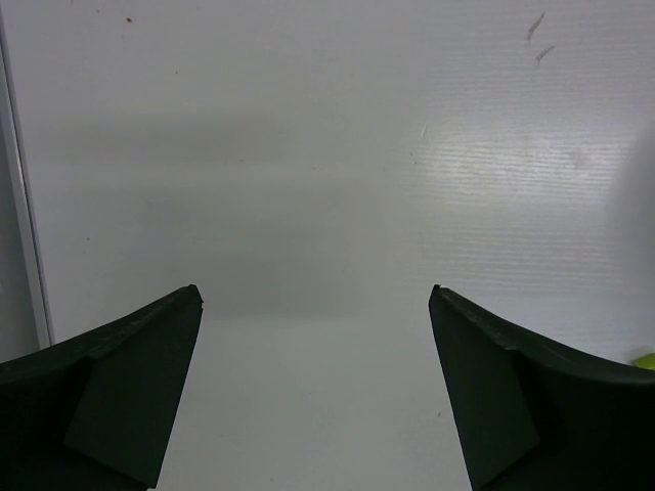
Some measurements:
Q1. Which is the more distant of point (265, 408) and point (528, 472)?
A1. point (265, 408)

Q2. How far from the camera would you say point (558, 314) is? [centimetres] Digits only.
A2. 28.2

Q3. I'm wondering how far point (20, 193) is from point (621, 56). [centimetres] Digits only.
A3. 42.1

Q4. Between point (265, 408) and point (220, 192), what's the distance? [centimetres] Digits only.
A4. 17.1

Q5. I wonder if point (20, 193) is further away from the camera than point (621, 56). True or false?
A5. true

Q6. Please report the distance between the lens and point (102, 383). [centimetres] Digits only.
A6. 8.7

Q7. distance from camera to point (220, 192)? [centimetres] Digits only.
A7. 28.3

